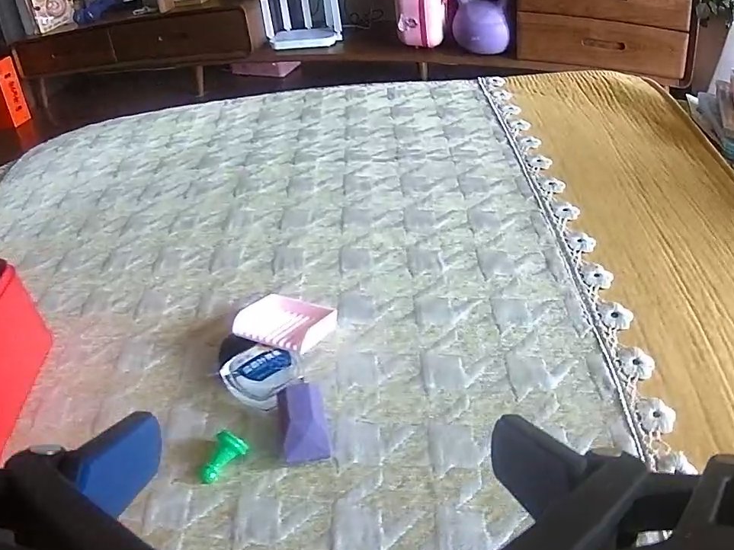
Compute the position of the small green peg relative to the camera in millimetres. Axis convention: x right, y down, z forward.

[-49, 77, 251]

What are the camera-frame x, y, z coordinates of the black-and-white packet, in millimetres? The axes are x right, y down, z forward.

[-35, 41, 279]

